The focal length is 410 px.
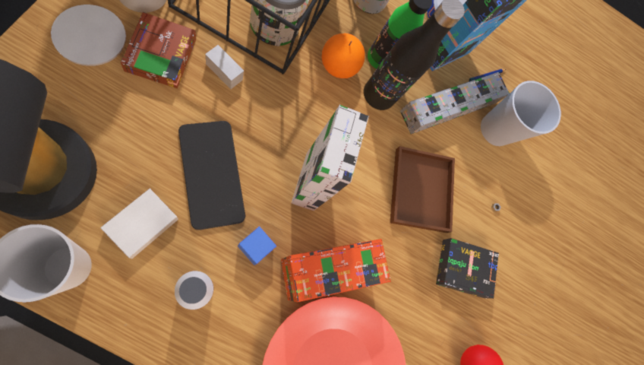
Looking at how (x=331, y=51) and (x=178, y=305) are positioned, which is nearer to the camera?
(x=178, y=305)

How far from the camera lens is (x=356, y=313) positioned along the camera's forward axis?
0.586 metres

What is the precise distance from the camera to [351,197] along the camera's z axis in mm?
644

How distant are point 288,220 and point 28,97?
0.347 metres

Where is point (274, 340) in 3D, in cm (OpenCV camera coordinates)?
(-6.3, 21.0, 54.5)

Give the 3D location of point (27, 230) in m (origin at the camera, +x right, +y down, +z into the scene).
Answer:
(-0.312, 0.050, 0.433)

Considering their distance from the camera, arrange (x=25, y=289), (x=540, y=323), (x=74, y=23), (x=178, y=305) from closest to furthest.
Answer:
1. (x=25, y=289)
2. (x=178, y=305)
3. (x=74, y=23)
4. (x=540, y=323)

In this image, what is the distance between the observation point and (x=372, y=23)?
73.4 cm

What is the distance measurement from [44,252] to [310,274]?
0.330 meters

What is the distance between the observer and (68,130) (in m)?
0.532

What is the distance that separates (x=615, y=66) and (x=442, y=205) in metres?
0.537

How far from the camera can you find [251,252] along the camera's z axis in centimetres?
55.1

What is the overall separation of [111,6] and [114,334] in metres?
0.476

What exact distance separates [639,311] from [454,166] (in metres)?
0.430

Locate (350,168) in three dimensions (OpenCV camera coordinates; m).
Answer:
(0.032, -0.016, 0.455)

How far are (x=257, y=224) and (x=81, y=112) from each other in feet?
0.963

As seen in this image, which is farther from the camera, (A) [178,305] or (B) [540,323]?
(B) [540,323]

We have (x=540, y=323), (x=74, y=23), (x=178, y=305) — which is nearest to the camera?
(x=178, y=305)

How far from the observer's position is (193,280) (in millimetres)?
469

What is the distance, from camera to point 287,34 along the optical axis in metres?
0.645

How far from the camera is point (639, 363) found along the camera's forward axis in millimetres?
701

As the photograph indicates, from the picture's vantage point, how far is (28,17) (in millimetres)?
589

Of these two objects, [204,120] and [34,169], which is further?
[204,120]
